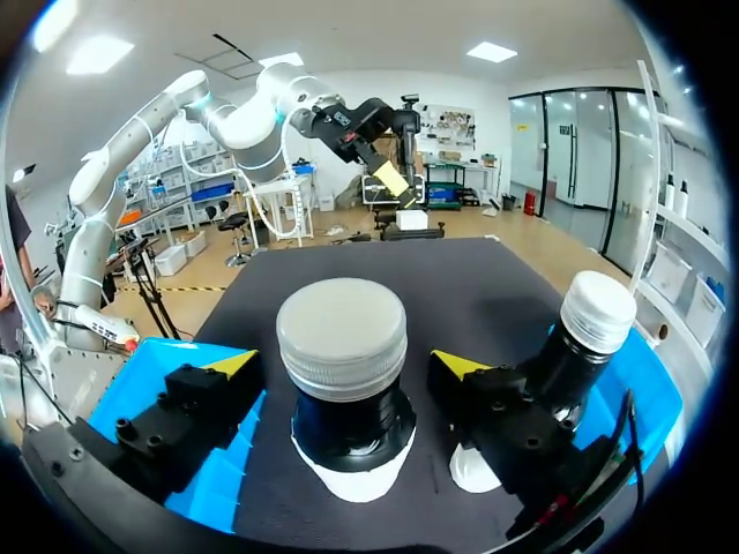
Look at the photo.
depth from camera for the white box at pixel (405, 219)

Approximately 2466 mm.

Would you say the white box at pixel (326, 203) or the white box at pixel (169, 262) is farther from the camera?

The white box at pixel (326, 203).

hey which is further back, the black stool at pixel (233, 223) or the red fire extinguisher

The red fire extinguisher.

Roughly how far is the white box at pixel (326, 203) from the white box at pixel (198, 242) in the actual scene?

Approximately 2194 mm.

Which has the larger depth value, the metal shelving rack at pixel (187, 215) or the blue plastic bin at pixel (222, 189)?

The blue plastic bin.

